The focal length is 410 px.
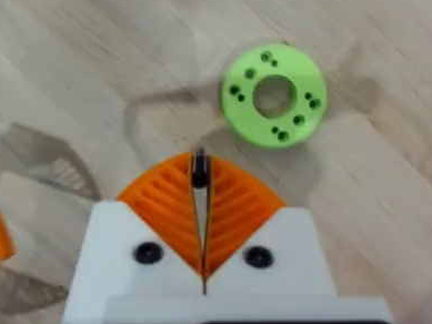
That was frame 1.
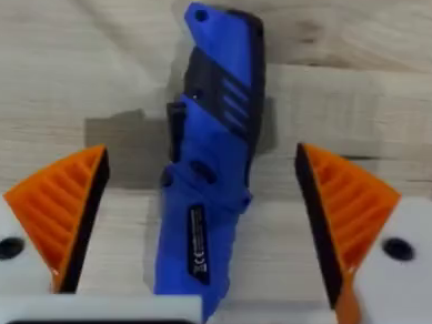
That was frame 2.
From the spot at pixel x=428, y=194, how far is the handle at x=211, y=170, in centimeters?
16.1
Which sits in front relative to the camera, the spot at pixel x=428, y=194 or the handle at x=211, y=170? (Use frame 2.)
handle at x=211, y=170
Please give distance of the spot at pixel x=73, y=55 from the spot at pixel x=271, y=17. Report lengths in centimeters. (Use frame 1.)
18.1
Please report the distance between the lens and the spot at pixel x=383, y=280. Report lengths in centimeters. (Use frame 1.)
40.1
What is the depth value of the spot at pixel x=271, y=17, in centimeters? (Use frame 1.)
35.4
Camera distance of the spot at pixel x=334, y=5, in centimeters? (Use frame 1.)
35.4
